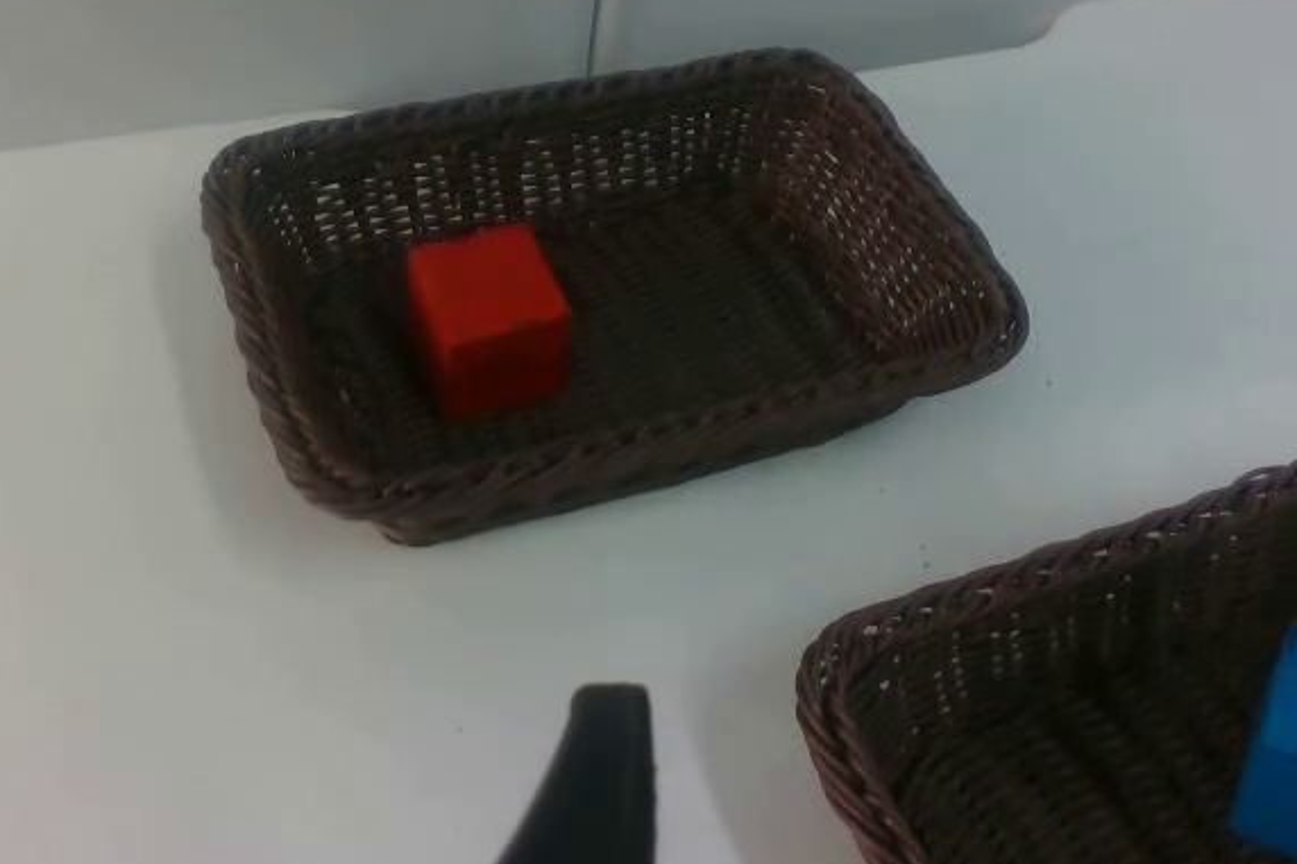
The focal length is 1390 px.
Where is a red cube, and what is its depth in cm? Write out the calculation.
Pixel: (493, 318)
Edges: (470, 234), (516, 407)
Size in the image = √((516 - 470)² + (407 - 234)²) = 179 px
True size ≈ 7.0 cm
Depth = focal length × true size / size in the image = 1390 × 7.0 / 179 = 54.4 cm
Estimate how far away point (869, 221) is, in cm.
60.2
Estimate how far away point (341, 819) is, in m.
0.459
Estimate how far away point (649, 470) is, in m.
0.524
